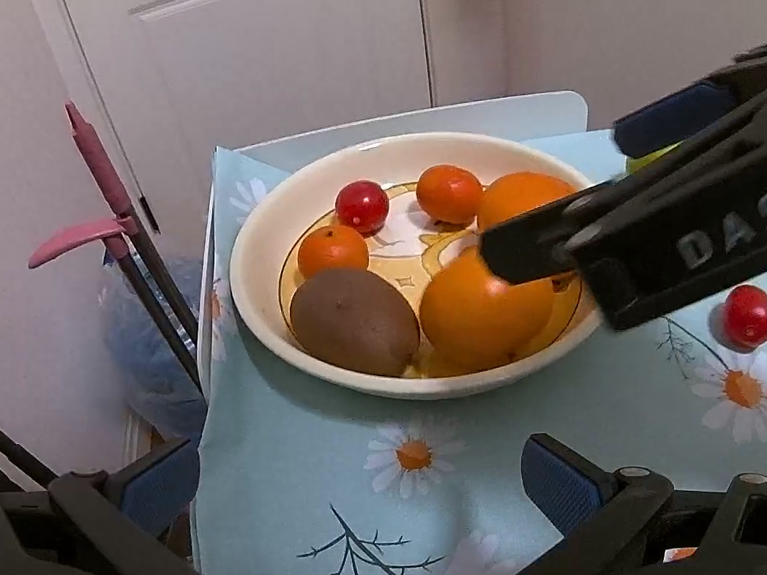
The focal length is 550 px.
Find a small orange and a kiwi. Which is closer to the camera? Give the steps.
Small orange: at (332, 246), depth ≈ 27.2 cm
Kiwi: at (349, 318), depth ≈ 22.8 cm
Depths: 22.8 < 27.2
Answer: kiwi
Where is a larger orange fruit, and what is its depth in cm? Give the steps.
Location: (475, 318)
Endpoints: (426, 289), (534, 335)
Apparent size = √((534 − 426)² + (335 − 289)²) = 117 px
True size ≈ 4.9 cm
Depth = focal length × true size / apparent size = 550 × 4.9 / 117 = 23.0 cm
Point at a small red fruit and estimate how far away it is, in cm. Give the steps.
Location: (361, 206)
Endpoints: (339, 192), (386, 218)
Apparent size = √((386 − 339)² + (218 − 192)²) = 54 px
True size ≈ 3.1 cm
Depth = focal length × true size / apparent size = 550 × 3.1 / 54 = 31.6 cm
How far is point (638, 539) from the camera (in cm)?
7.3
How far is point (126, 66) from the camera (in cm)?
105.1
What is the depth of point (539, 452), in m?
0.12
